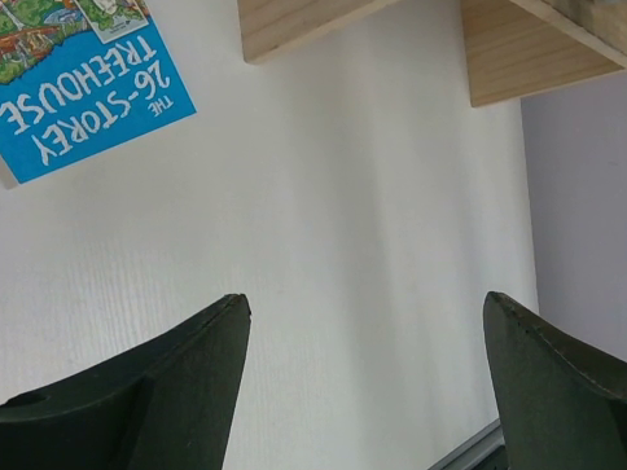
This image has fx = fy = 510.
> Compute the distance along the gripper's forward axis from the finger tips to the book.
Looks like 188 mm.
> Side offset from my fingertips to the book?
Close to 182 mm to the left.
